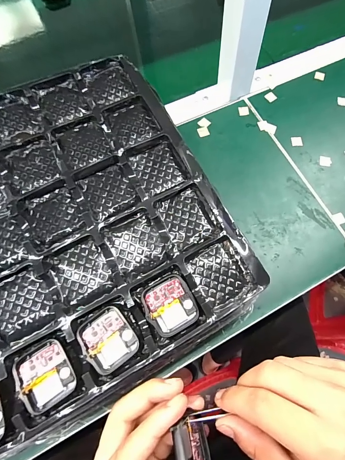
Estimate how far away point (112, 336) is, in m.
0.204
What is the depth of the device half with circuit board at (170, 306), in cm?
21.7
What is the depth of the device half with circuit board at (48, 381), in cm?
19.7
